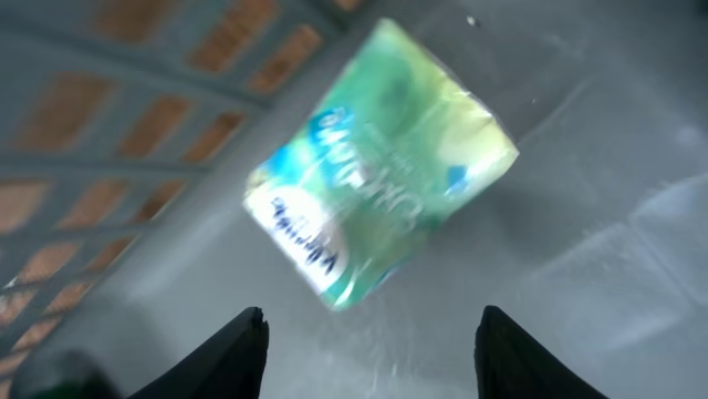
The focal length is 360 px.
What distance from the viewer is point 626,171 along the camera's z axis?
0.109 meters

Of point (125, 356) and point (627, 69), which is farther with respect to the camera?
point (125, 356)

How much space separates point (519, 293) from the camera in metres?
0.125

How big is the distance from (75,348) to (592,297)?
254 millimetres

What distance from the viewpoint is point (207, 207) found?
0.157 meters

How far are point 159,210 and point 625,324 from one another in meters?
0.173

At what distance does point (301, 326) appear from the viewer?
6.12 inches

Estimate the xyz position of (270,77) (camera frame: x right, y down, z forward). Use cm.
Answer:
(-2.7, -4.0, 11.5)

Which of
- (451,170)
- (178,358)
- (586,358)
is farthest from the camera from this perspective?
(178,358)

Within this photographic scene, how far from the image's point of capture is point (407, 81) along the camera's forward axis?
99 millimetres

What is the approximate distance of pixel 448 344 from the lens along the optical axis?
0.446 feet

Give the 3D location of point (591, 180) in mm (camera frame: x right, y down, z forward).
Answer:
(75, -7, 113)

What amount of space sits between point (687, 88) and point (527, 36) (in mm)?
45

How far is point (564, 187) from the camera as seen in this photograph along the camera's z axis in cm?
11.6

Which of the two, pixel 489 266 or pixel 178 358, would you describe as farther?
pixel 178 358

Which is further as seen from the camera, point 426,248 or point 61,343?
point 61,343

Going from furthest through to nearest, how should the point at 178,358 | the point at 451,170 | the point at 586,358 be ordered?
the point at 178,358
the point at 586,358
the point at 451,170

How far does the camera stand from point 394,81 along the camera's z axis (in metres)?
0.100

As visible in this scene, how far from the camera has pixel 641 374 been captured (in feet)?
0.379

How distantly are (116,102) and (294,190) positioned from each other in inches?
2.01

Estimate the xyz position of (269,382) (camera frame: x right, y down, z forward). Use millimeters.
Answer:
(-40, 84, 164)
